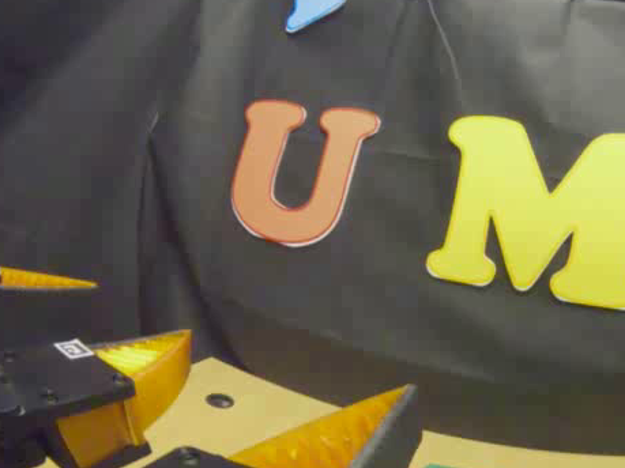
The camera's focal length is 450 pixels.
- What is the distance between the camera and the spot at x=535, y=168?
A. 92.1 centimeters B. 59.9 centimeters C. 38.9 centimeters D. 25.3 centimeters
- B. 59.9 centimeters
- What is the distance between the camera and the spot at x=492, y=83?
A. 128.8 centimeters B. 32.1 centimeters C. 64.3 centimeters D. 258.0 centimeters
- C. 64.3 centimeters
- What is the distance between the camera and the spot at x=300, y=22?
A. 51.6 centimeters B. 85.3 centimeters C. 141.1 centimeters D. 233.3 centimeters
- B. 85.3 centimeters
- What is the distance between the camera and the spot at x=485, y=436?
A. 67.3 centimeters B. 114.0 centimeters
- A. 67.3 centimeters
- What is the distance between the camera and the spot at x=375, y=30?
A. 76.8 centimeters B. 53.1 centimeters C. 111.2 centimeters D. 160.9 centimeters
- A. 76.8 centimeters
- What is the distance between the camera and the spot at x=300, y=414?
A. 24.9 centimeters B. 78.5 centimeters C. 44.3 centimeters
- B. 78.5 centimeters
